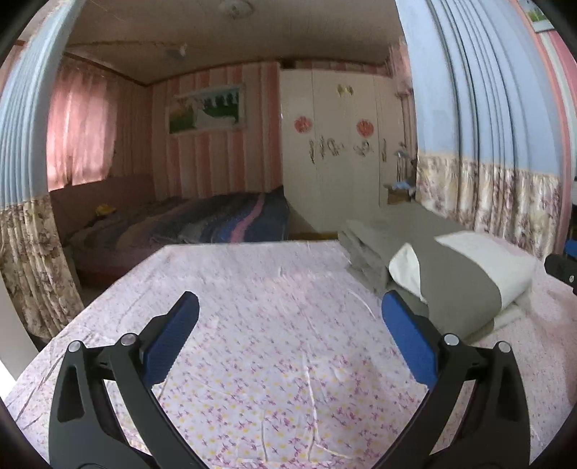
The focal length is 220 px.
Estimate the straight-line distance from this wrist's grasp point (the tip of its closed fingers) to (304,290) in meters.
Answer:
0.222

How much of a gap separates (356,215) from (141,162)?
3424 millimetres

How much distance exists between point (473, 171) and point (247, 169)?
3028mm

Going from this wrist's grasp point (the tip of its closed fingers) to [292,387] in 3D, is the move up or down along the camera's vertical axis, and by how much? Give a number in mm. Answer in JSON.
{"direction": "down", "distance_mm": 112}

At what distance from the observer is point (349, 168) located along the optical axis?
8.510 feet

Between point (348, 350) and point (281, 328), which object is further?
point (281, 328)

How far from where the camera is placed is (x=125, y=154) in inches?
100.44

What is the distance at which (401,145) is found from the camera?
201.5cm

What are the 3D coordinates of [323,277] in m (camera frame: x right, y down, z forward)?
(0.061, 0.081, 0.379)

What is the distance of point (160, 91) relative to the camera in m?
2.745

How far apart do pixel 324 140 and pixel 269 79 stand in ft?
4.623

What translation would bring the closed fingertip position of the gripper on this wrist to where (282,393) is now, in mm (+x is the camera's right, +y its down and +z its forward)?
(-5, 114, 34)

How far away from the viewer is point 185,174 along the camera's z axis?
318.0 centimetres

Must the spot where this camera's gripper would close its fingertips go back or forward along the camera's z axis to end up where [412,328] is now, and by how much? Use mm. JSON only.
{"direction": "back", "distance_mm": 57}

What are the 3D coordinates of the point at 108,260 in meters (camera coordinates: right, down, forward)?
(-1.473, 0.237, 1.365)

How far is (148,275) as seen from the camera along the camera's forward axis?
387 millimetres

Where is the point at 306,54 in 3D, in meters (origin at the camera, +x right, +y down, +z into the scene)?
(0.261, -2.577, 2.484)

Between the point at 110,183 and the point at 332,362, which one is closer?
the point at 332,362

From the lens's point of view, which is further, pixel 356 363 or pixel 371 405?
pixel 356 363

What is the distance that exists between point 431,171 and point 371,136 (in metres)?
2.250

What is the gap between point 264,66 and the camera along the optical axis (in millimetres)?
2710

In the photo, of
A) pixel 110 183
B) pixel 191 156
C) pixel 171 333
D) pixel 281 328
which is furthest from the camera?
pixel 191 156

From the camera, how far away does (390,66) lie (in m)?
2.301

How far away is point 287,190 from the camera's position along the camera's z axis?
105.90 inches

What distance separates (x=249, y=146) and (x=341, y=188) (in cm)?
148.3

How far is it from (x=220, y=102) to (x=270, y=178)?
1.460 metres

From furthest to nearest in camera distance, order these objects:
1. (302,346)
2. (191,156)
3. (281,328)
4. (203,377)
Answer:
(191,156) → (281,328) → (302,346) → (203,377)
